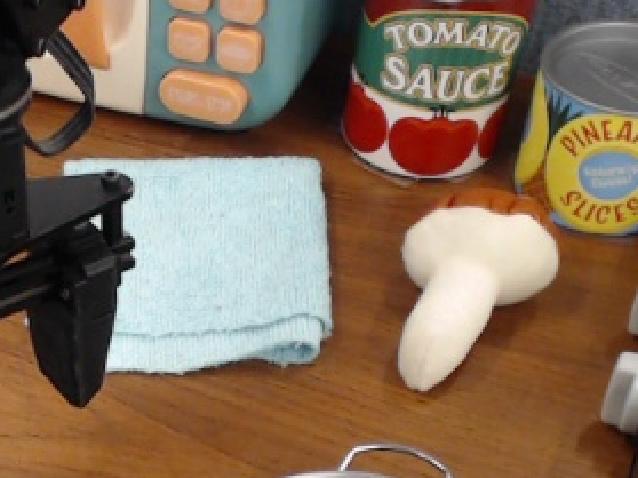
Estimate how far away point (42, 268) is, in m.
0.390
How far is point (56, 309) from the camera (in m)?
0.411
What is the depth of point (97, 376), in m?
0.414
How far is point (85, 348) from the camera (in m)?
0.403
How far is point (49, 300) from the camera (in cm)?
41.1
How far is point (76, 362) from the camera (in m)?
0.407
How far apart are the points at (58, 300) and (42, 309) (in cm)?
1.4
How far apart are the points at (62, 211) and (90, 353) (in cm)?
4.6
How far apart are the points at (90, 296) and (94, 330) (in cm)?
1.3
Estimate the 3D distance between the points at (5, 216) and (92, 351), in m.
0.059
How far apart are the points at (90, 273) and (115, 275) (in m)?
0.009
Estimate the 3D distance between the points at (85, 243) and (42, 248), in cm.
1.5
